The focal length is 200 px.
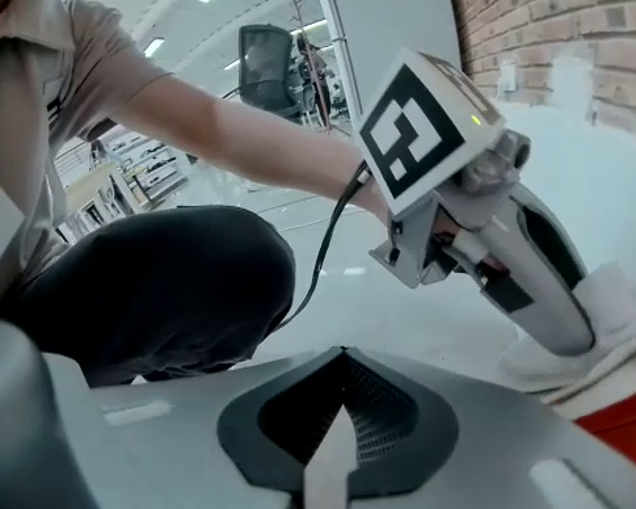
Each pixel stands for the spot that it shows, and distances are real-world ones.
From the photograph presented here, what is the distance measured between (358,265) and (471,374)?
372mm

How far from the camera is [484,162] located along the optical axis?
0.09 meters

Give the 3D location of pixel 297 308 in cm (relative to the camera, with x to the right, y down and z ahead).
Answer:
(-5.5, 13.7, 49.8)

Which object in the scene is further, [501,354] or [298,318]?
[298,318]

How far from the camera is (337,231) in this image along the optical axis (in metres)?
0.70

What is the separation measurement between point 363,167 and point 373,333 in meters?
0.34

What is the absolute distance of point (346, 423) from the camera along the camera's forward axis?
276 millimetres

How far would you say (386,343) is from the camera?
0.36m

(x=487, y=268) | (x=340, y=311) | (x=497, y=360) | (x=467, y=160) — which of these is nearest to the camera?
(x=467, y=160)

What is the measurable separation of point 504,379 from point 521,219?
319 mm

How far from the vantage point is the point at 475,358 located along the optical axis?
26.2cm

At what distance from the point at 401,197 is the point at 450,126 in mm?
48

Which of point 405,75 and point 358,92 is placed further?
point 358,92

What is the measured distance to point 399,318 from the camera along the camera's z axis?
385 mm

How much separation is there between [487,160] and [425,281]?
3.95 inches

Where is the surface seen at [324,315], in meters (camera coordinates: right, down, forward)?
(0.013, 0.144, 0.459)

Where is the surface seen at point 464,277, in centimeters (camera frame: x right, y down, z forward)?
(34.2, 5.6, 38.8)

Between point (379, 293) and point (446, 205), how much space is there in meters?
0.38

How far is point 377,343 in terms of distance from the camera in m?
0.36

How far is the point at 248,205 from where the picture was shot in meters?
1.23

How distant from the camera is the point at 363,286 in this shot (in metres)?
0.48

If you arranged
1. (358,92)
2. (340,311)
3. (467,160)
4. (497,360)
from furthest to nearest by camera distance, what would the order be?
(358,92)
(340,311)
(497,360)
(467,160)

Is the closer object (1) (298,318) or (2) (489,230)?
(2) (489,230)
